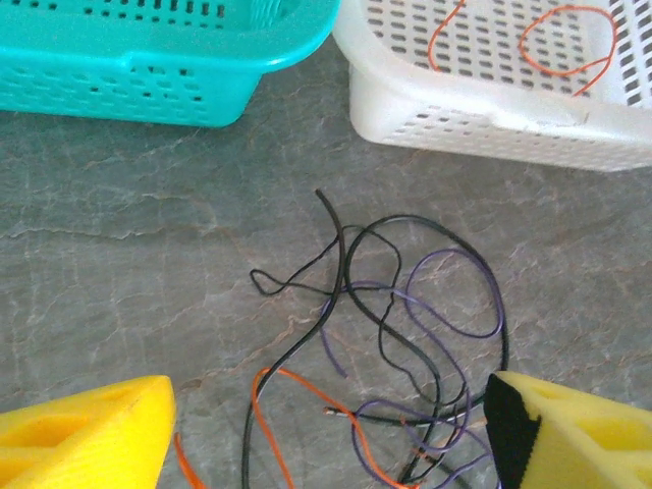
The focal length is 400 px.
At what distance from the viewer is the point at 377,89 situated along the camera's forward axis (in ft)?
0.567

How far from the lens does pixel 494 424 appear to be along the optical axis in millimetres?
88

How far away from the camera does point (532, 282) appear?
0.248 m

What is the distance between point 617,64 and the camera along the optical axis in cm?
28.4

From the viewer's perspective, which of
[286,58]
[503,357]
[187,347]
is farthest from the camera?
[503,357]

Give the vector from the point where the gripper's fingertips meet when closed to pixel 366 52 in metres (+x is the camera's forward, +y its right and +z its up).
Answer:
(0.041, 0.014, 0.100)

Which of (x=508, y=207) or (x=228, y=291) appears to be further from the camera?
(x=508, y=207)

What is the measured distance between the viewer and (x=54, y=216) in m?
0.201

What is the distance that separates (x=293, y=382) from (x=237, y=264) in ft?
0.223

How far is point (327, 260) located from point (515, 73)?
0.627 feet

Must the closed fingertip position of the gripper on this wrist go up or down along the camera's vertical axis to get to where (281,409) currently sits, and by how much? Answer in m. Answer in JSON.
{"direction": "down", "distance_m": 0.048}

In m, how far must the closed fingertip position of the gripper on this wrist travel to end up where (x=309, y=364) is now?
0.119

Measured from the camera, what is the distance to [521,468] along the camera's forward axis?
0.077 m

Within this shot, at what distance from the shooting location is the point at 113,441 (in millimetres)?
71

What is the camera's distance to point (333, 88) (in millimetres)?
252

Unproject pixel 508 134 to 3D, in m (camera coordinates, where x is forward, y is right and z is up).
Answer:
(0.197, 0.093, 0.055)

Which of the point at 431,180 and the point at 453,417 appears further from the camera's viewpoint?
the point at 431,180

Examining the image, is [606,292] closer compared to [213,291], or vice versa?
[213,291]

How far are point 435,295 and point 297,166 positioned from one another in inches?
4.32

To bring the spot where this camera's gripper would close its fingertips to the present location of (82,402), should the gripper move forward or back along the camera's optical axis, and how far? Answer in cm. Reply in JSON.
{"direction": "back", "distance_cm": 1.7}

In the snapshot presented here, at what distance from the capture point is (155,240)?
0.208m

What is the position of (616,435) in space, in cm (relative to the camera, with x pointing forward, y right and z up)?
(7.0, 5.2, -3.3)

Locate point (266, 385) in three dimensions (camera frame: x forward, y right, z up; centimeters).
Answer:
(20.3, -2.8, -7.1)

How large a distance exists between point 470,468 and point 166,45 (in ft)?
0.780

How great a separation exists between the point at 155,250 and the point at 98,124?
7.7 cm

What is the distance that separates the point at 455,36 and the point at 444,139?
0.349 ft

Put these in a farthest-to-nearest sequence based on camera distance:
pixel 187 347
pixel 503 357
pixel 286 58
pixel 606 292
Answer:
pixel 606 292, pixel 503 357, pixel 187 347, pixel 286 58
